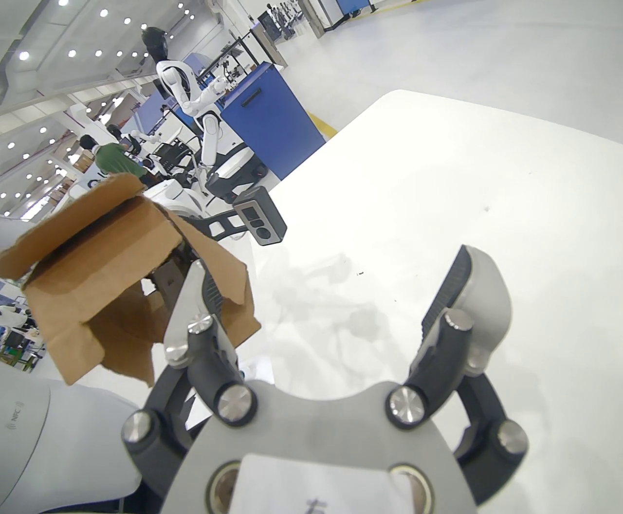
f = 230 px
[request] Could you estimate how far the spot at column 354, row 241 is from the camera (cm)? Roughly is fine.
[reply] 43
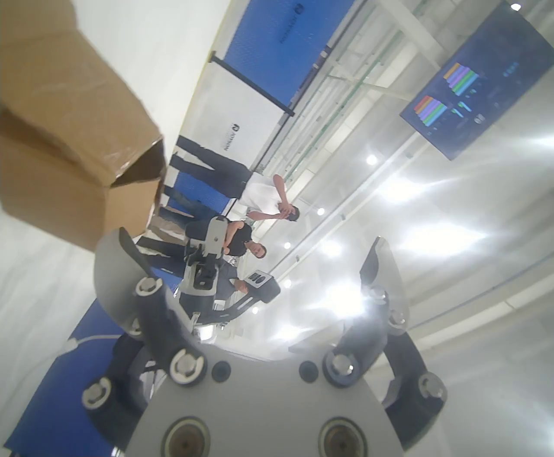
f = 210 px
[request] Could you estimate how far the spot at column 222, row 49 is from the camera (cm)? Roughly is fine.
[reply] 236
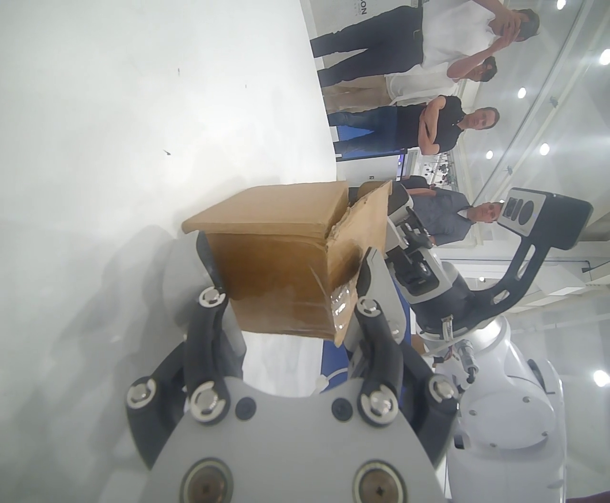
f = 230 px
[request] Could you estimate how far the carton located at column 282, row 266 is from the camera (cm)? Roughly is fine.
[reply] 11
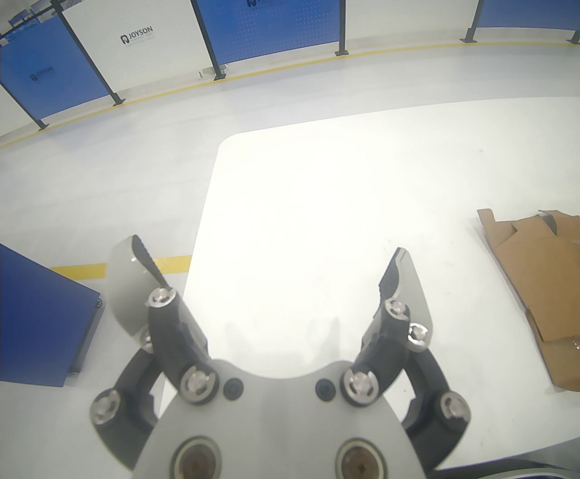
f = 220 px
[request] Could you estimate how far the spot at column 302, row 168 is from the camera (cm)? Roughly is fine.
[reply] 43
